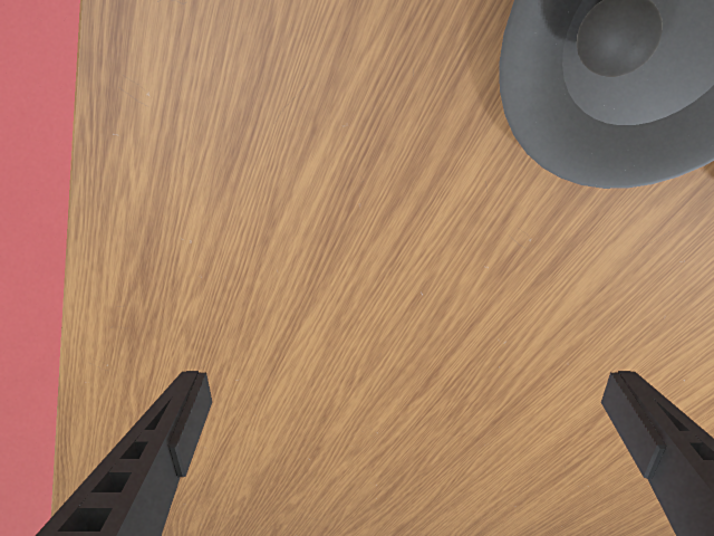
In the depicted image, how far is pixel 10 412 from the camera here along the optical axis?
1.958 metres

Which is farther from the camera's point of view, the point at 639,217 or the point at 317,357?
the point at 317,357

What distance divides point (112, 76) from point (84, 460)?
51.2 cm

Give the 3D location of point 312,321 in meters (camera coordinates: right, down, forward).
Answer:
(-0.041, 0.049, 0.464)

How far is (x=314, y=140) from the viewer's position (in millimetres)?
350

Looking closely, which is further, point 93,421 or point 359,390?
point 93,421

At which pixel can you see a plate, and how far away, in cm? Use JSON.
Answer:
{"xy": [609, 113], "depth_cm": 33.0}

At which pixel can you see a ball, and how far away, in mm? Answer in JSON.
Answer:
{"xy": [619, 36], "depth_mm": 262}

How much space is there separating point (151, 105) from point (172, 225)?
0.098m

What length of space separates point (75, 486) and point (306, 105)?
24.74 inches

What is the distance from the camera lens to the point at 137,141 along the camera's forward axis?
0.352m

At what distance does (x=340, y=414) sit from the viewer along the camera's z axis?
558mm

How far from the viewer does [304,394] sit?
53.5 cm

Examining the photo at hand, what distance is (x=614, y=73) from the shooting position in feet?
0.914

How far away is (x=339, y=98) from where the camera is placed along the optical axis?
0.331 metres

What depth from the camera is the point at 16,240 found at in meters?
1.422

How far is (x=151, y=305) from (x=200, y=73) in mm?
225

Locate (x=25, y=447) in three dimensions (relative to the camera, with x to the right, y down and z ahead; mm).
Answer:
(-1413, 762, 2117)

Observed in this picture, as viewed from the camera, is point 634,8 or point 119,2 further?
point 119,2
